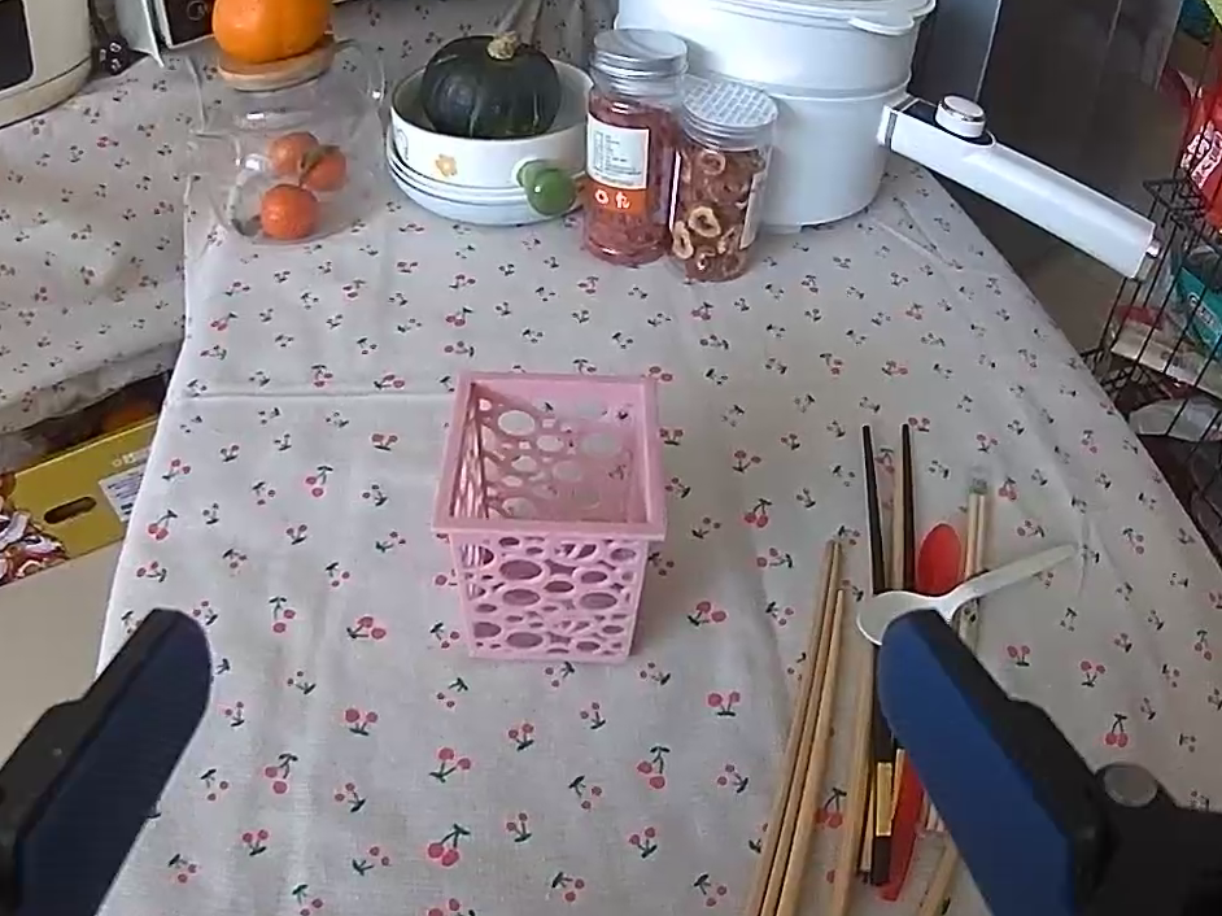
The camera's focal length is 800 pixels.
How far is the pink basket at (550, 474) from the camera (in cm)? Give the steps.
Actual size ≈ 11.9 cm
Edges: (543, 660), (554, 375)
Size in pixels = sqrt((554 - 543)^2 + (660 - 375)^2) = 285 px
Distance = focal length * actual size / size in pixels = 800 * 11.9 / 285 = 33.4 cm
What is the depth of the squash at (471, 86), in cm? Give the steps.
Actual size ≈ 9.8 cm
Edges: (420, 86), (561, 86)
Size in pixels = 561 - 420 = 141 px
Distance = focal length * actual size / size in pixels = 800 * 9.8 / 141 = 55.6 cm
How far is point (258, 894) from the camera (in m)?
0.248
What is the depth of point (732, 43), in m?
0.452
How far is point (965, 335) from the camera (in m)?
0.482
